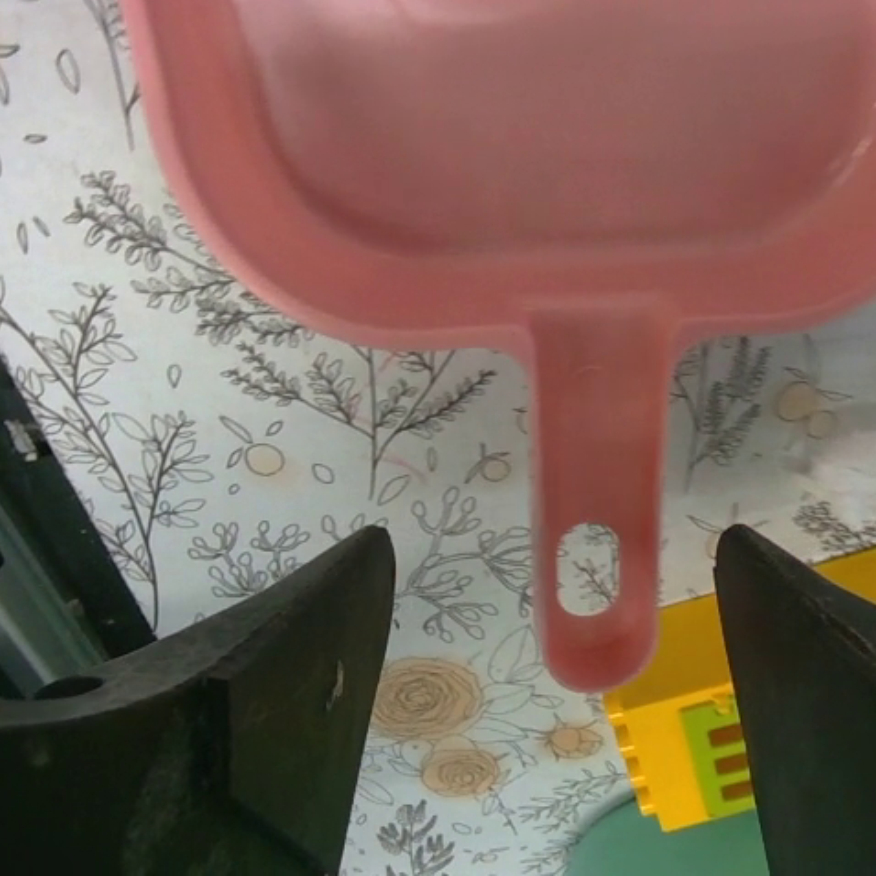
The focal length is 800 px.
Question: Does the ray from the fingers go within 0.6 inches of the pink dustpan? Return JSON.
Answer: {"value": false}

